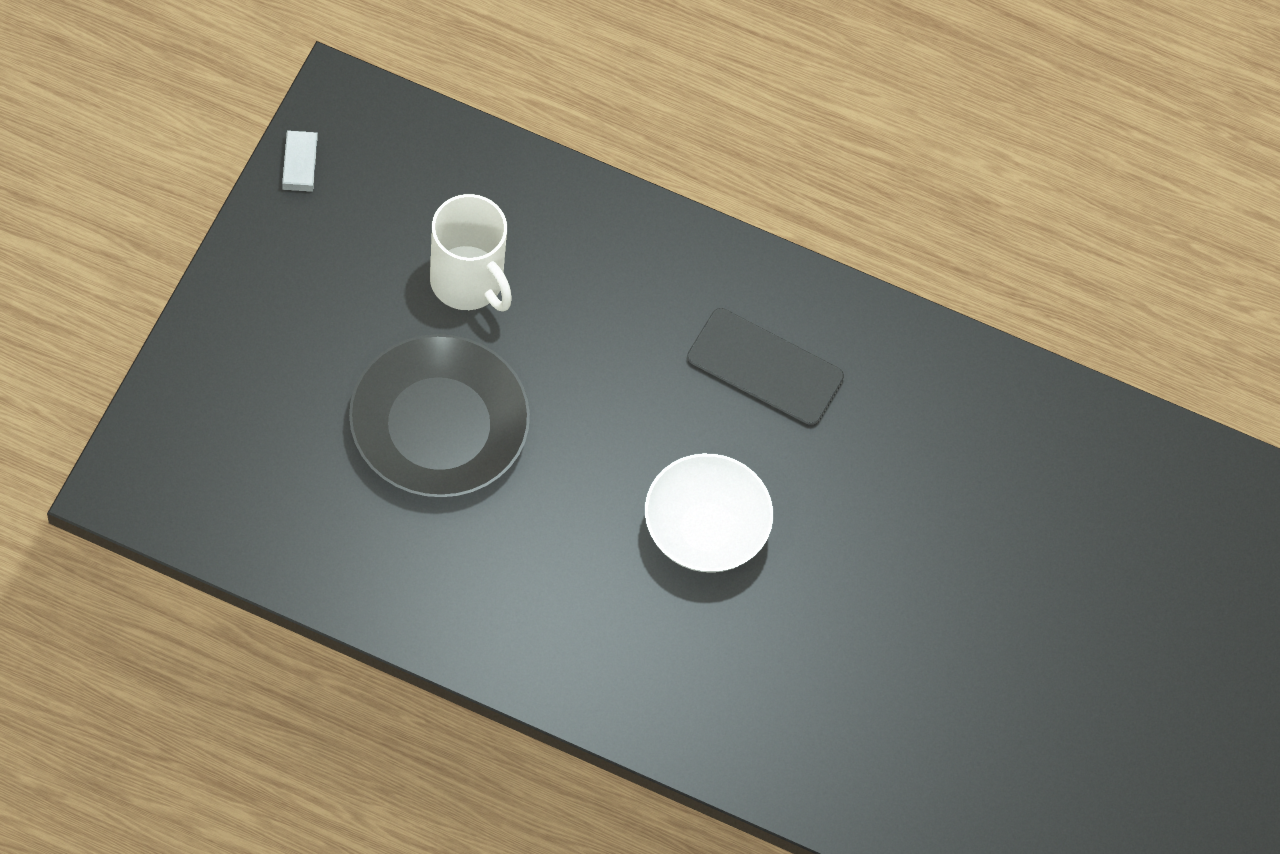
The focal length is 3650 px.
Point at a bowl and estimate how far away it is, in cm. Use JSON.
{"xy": [708, 512], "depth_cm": 380.8}
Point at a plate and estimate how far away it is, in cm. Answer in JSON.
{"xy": [439, 415], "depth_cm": 383.3}
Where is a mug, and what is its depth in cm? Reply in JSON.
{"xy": [469, 254], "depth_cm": 391.6}
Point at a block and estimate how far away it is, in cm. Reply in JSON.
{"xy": [299, 161], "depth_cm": 393.5}
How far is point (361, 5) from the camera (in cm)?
488.0
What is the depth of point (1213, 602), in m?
3.81
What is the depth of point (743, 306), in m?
3.92
